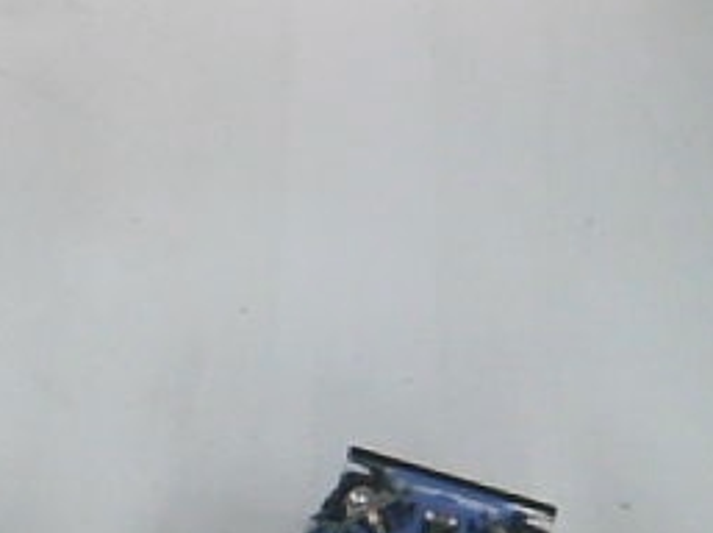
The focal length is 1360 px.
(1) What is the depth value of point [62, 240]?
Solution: ~25.6 cm.
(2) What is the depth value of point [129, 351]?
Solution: ~24.4 cm.
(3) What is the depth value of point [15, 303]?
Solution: ~24.9 cm.
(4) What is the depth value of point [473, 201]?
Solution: ~26.2 cm.
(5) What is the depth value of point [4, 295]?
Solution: ~25.0 cm.
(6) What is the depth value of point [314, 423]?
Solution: ~23.8 cm.
